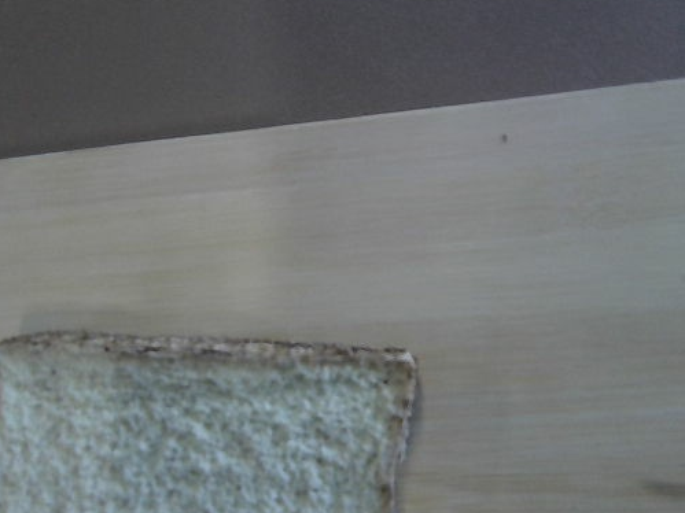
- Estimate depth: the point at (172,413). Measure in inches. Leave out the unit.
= 6.4
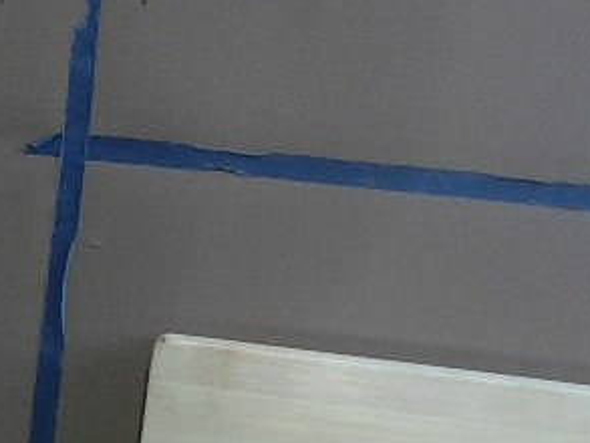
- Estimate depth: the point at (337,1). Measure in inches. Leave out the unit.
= 14.1
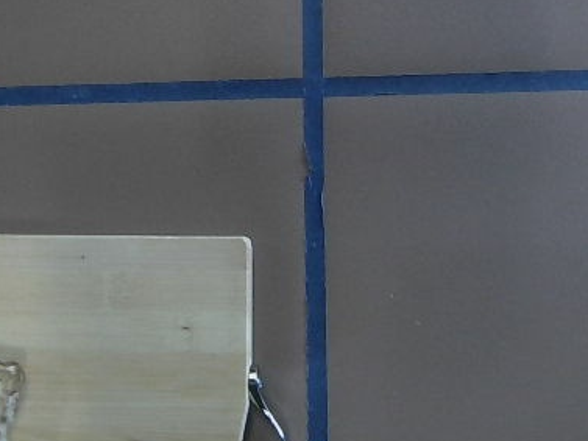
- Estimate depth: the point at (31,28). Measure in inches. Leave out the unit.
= 14.7
